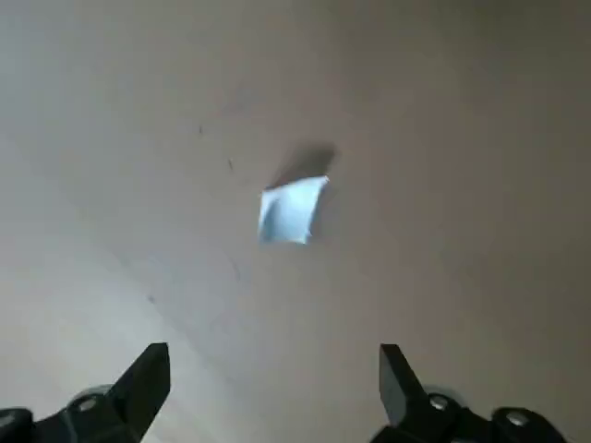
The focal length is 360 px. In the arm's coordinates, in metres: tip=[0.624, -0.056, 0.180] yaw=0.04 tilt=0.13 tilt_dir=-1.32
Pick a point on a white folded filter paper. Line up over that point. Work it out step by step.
White folded filter paper: at (294, 209)
Going straight down, the gripper lands at: (282, 237)
Error right in the image: about 0.011 m
Error up in the image: about 0.027 m
Image right, in the arm's axes = (cos(yaw), sin(yaw)) = (cos(0.04), sin(0.04)) = (0.999, 0.040)
Image up, in the arm's axes = (-sin(yaw), cos(yaw)) = (-0.040, 0.999)
Move = error right * image right + error up * image up = 0.011 * (0.999, 0.040) + 0.027 * (-0.040, 0.999) = (0.010, 0.027) m
Target = tip + move = (0.624, -0.056) + (0.010, 0.027) = (0.634, -0.029) m
Length of the move = sqrt(0.010^2 + 0.027^2) = 0.029 m
Lined up before the move (within 0.02 m)? 0.029 >= 0.02, so no
